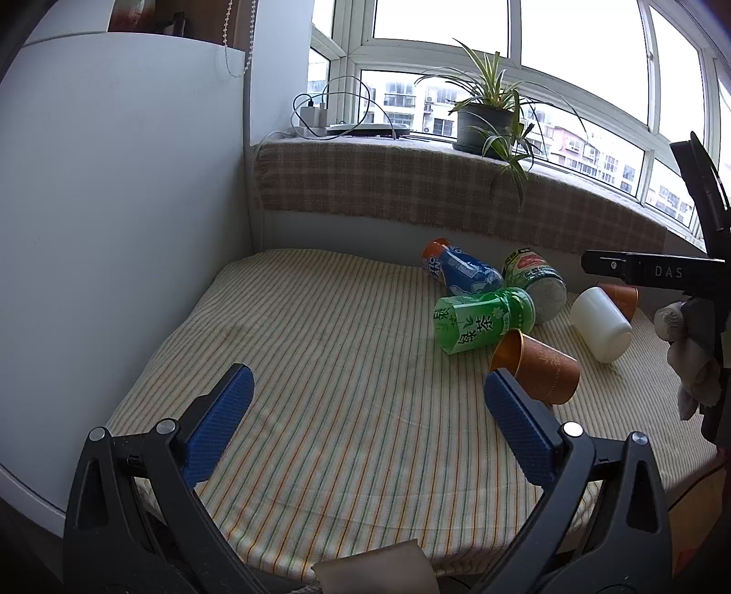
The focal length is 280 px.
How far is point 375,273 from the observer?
0.451 m

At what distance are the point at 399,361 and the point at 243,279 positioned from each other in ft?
0.884

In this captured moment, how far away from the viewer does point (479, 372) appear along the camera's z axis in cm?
28.3

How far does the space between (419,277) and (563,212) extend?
1.017 feet

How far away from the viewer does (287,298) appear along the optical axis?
374 mm

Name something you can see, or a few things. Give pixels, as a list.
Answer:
- white wall [114,206]

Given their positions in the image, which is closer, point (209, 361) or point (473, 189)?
point (209, 361)

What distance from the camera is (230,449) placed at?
0.187m

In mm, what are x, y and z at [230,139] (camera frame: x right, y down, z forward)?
(-244, -269, 409)

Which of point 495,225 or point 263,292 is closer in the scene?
point 263,292

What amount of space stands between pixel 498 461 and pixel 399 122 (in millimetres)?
1251

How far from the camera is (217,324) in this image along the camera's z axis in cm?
31.0

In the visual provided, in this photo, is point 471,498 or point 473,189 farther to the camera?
point 473,189

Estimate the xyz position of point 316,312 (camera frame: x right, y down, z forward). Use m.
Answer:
(-0.063, 0.029, 0.354)

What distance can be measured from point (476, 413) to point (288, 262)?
0.362 meters

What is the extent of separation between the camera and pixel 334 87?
94.5 centimetres

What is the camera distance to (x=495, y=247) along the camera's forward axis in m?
0.482

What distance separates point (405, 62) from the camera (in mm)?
878
